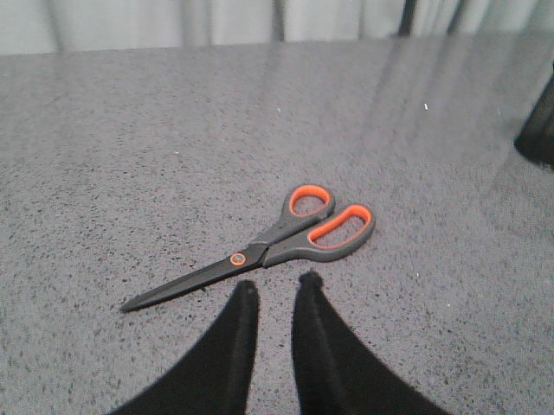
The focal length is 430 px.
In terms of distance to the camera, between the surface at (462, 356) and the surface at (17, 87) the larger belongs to the surface at (17, 87).
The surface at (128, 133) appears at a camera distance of 420 mm.
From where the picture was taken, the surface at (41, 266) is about 293 mm away.
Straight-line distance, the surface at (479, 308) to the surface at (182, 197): 241 mm.
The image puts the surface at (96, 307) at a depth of 274 mm.
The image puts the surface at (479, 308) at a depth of 301 mm.
